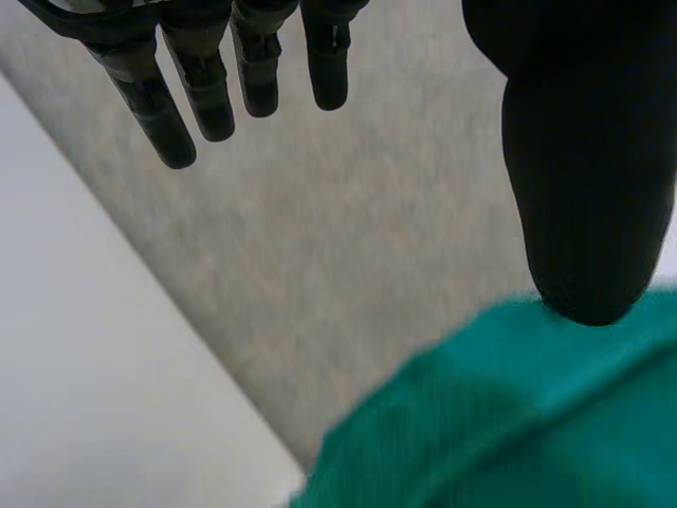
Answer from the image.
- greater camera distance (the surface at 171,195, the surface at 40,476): the surface at 171,195
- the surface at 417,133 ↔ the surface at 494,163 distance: 10 centimetres
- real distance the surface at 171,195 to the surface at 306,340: 23 centimetres
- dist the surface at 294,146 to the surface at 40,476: 38 centimetres
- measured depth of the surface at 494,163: 49 centimetres
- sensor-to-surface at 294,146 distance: 48 centimetres
